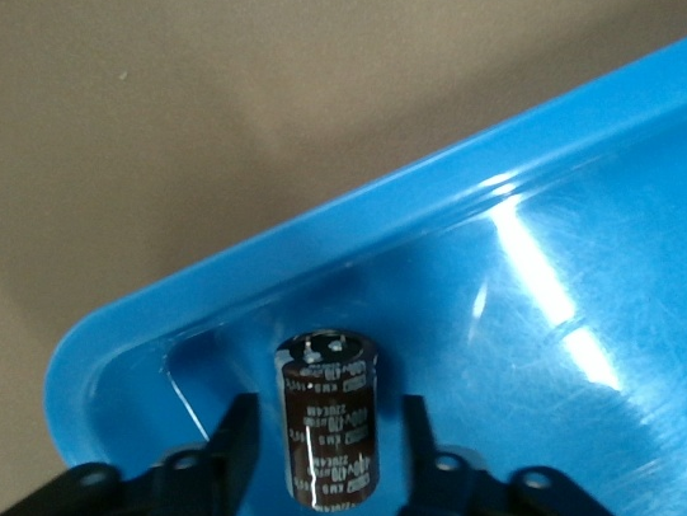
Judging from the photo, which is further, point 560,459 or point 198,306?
point 560,459

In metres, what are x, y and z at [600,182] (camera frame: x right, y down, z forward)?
(0.074, -0.022, 0.138)

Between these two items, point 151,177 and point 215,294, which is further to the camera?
point 151,177

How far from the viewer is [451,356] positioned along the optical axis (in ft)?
0.511

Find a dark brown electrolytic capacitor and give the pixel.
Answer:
[325, 430]

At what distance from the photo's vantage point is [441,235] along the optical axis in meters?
0.146

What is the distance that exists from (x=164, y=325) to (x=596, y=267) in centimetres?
12.4

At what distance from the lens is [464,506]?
97 mm

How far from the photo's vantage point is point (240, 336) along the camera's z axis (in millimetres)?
159

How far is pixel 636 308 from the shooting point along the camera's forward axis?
147 millimetres

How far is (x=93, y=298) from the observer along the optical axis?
0.538 ft

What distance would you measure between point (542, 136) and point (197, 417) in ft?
0.452

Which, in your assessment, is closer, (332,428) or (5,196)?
(332,428)

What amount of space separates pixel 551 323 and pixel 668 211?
0.047 meters

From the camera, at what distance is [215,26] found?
139 mm

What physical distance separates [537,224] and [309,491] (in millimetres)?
102

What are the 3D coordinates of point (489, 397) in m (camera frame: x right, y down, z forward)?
(0.048, 0.045, 0.158)

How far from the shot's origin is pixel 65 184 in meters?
0.154
